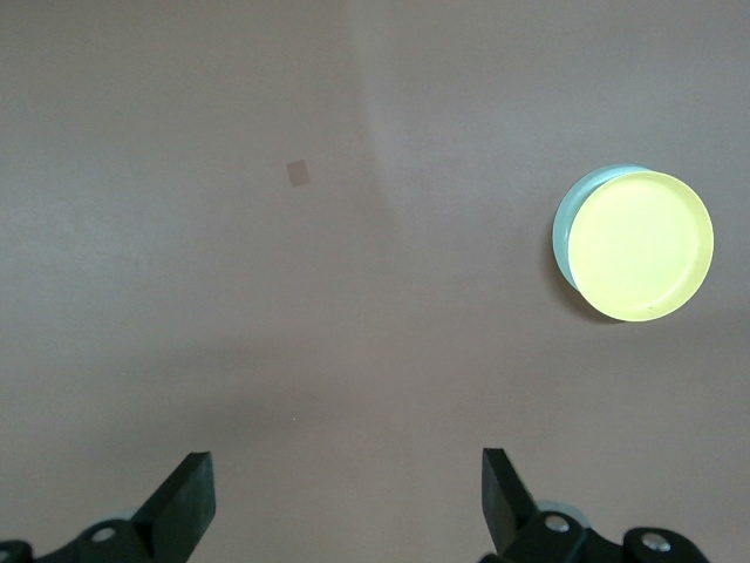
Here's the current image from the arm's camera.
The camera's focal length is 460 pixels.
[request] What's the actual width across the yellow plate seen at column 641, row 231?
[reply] Approximately 17.9 cm.
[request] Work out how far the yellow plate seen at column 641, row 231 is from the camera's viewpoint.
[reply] 57.2 cm.
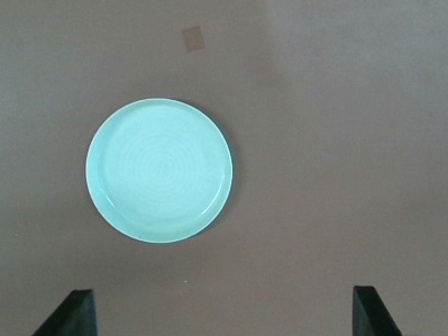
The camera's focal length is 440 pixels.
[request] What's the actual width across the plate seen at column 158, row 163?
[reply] Approximately 18.6 cm.
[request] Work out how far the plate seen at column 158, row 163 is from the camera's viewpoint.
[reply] 56.6 cm.
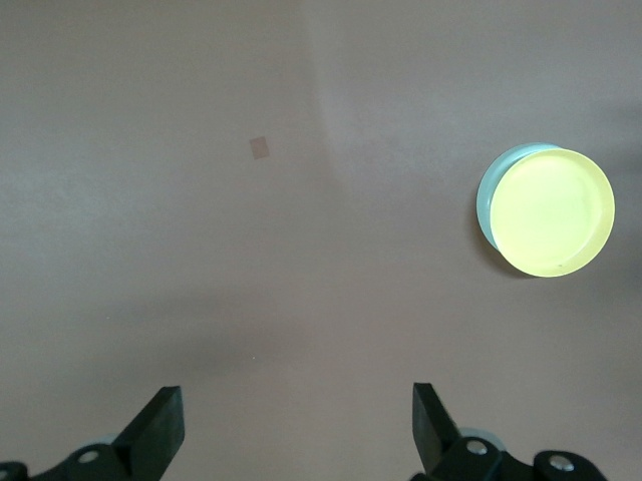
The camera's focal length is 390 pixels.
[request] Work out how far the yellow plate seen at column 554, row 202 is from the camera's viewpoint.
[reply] 57.2 cm.
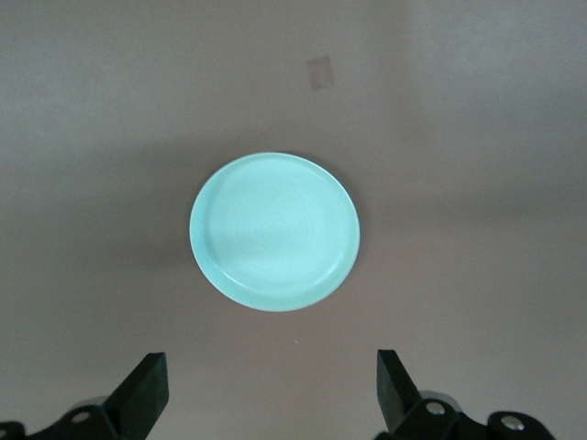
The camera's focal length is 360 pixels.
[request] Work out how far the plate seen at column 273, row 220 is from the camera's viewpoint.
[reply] 39.7 cm.
